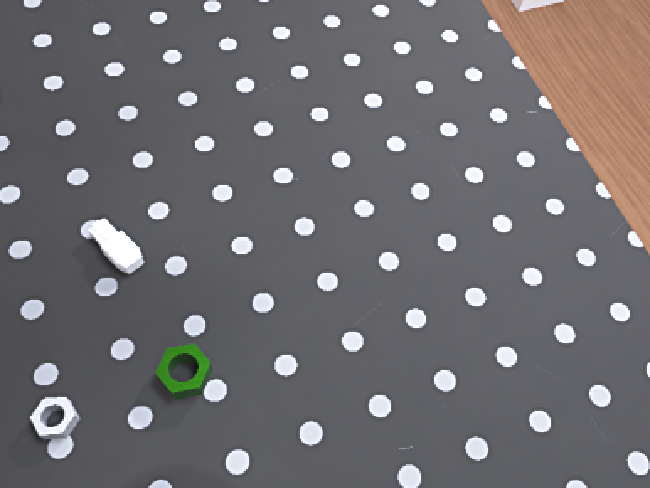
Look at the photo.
Now find how far the plug at column 117, row 246 is from point column 479, row 310. A rough figure will do.
22 cm
Please tell me the depth of the nut at column 174, row 360 as seen from the camera. A rough figure will do.
39 cm
Distance of the plug at column 117, row 246 from camera < 70 cm? Yes or no?
yes
What's the depth of point column 628, row 199 in this frame? A rough figure will do.
144 cm
Does point column 575, row 137 lie farther from the camera than point column 229, row 381? Yes or no?
yes
